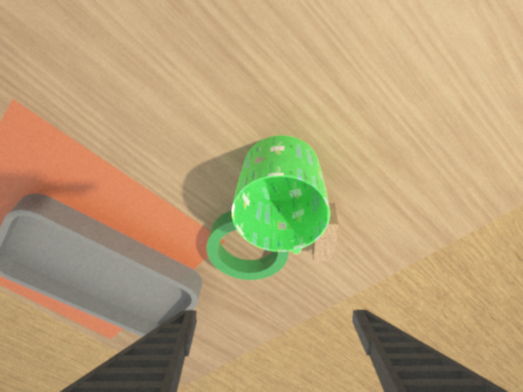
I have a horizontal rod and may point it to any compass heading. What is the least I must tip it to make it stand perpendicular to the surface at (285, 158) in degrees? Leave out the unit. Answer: 2
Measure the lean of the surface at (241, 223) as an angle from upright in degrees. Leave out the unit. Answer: 2
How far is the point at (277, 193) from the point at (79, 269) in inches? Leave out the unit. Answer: 12.0
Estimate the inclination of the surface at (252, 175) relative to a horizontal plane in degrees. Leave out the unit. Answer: 88
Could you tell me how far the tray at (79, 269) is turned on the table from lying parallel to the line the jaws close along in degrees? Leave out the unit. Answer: 35
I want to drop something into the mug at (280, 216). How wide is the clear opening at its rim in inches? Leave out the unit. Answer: 3.6
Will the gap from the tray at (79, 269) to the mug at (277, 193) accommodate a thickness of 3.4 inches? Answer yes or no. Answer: Yes
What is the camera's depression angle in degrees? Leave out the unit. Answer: 54
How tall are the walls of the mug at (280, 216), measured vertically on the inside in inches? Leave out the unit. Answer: 3.1
